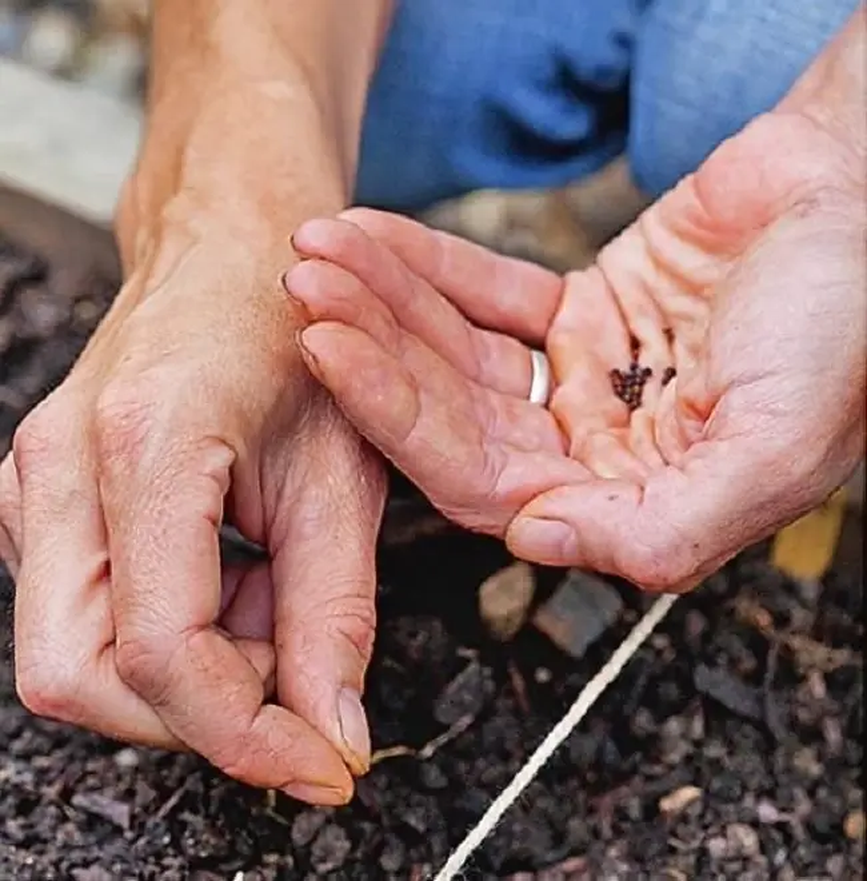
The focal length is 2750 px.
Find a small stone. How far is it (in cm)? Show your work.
Pixel: (579, 613)
Opposite edges: (551, 641), (607, 583)
Span in the image = sqrt((607 - 551)**2 + (641 - 583)**2) = 81 px
Physical span ~ 2.0 cm
Depth = focal length * physical span / span in the image = 2750 * 2.0 / 81 = 67.9 cm
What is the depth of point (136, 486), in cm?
55.8
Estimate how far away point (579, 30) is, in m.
0.738
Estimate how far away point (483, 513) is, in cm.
61.5
